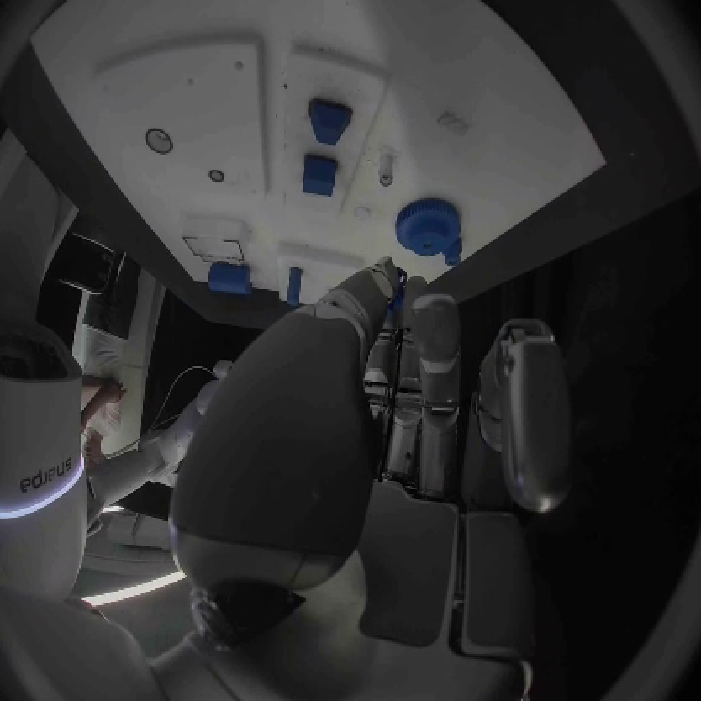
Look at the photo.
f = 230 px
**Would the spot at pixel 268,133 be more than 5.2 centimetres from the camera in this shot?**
yes

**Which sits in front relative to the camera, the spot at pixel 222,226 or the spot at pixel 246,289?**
the spot at pixel 222,226

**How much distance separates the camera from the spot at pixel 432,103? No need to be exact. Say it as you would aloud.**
ten centimetres

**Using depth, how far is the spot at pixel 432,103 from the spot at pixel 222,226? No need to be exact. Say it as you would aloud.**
twenty-two centimetres

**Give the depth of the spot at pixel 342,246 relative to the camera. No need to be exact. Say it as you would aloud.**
twenty-seven centimetres

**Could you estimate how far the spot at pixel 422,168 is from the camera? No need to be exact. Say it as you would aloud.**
fifteen centimetres

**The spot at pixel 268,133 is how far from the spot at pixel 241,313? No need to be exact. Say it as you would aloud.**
fifty-eight centimetres

